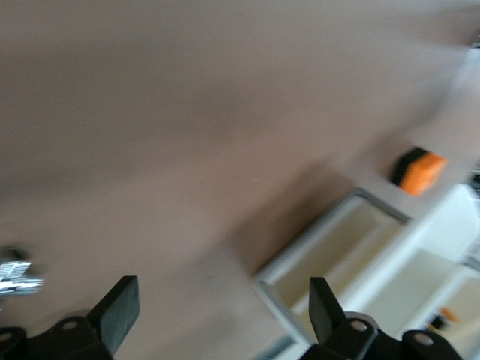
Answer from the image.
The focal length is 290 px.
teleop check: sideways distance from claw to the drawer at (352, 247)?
21.9 centimeters to the right
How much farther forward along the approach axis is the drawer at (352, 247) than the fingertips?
37.8 centimeters
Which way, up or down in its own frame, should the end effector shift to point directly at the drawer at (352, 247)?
down
